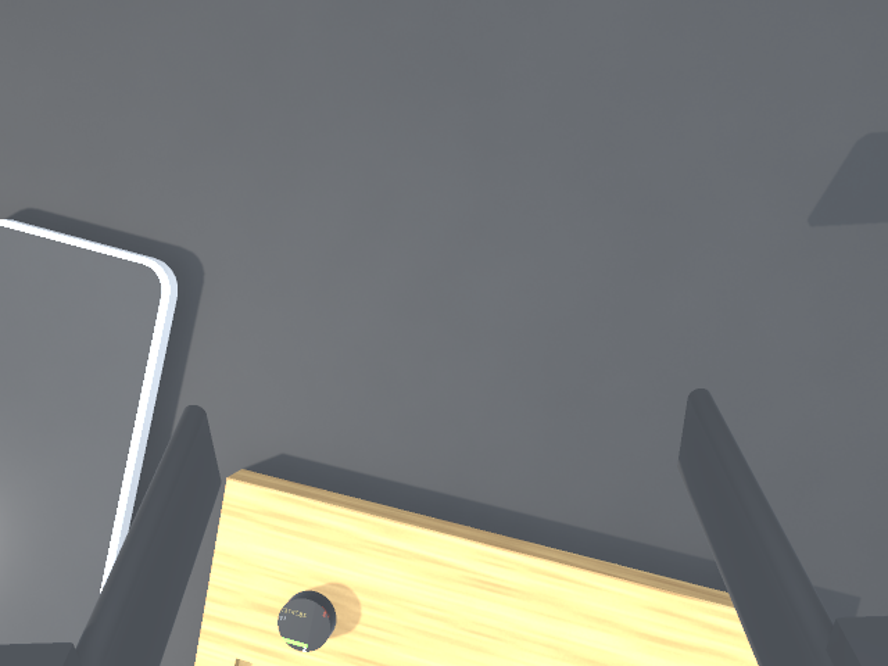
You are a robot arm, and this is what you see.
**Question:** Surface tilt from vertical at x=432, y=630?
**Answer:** 90 degrees.

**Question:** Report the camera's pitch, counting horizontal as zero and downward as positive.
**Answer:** 79 degrees.

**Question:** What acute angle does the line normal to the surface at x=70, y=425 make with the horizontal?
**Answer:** 90 degrees.

